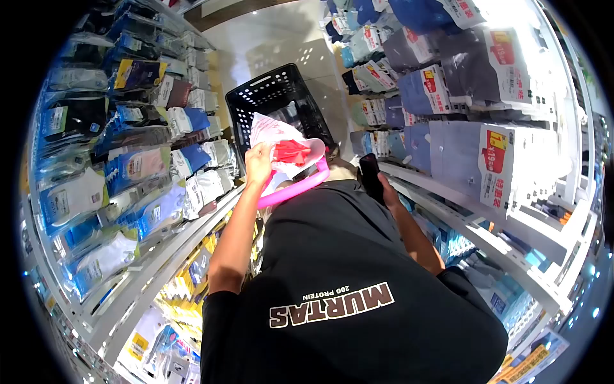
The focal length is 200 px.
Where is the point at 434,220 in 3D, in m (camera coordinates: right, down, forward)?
(0.341, 0.046, 0.511)

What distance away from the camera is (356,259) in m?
0.252

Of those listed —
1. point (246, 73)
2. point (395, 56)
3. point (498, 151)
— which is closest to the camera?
point (498, 151)

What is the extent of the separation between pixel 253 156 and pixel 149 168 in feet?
1.160

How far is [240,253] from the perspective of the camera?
1.240 ft

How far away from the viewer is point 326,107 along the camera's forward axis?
4.376 feet

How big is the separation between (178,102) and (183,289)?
2.418 feet

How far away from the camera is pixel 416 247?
433 mm

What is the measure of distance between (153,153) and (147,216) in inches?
7.99

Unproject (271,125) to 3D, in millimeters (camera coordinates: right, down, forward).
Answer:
(-162, -267, 612)

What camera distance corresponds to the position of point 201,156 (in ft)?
2.358

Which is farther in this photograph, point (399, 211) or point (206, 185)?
point (206, 185)

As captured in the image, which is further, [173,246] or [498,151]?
[173,246]

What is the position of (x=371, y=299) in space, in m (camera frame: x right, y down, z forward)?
(0.058, 0.105, 0.195)

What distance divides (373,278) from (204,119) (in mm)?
862

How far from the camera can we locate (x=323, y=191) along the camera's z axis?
451mm

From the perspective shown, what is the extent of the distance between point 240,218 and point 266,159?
15.1 cm

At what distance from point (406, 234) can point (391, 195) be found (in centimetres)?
12.3

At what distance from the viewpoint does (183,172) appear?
2.011ft

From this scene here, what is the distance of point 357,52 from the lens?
2.021ft

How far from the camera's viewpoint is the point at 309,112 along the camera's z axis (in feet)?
4.143

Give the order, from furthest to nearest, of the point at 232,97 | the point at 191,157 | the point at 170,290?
the point at 232,97 > the point at 191,157 > the point at 170,290

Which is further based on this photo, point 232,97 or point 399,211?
point 232,97
